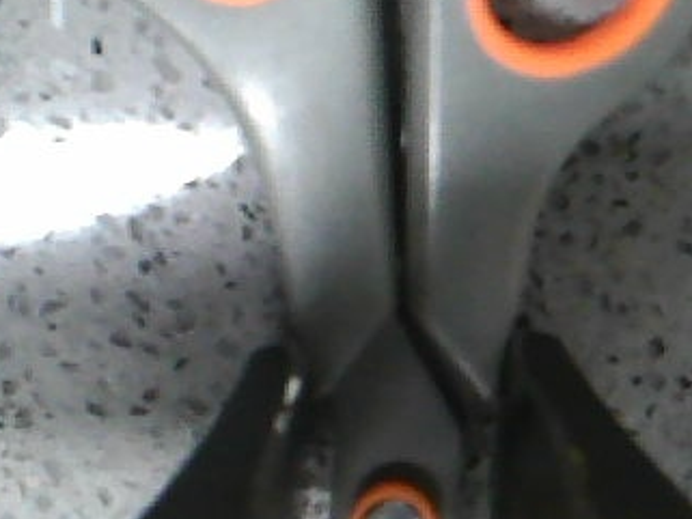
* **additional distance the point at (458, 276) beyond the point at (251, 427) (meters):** 0.021
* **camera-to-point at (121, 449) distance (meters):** 0.137
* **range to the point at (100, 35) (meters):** 0.122
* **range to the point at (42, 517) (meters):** 0.140
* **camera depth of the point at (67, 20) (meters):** 0.122
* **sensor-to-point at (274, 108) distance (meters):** 0.114
